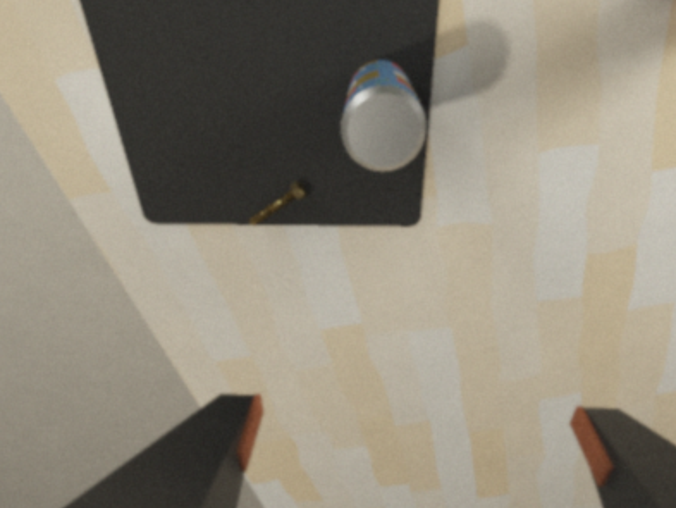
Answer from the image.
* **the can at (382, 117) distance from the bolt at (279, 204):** 7.6 inches.
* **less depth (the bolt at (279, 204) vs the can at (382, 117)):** The can.
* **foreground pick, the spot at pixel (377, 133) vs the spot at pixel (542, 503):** The spot at pixel (377, 133).
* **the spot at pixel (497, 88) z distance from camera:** 14.4 inches.
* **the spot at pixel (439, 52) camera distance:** 14.0 inches.
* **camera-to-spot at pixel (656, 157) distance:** 15.2 inches.
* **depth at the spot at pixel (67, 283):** 51.4 inches.
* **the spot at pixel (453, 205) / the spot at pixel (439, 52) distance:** 5.7 inches.
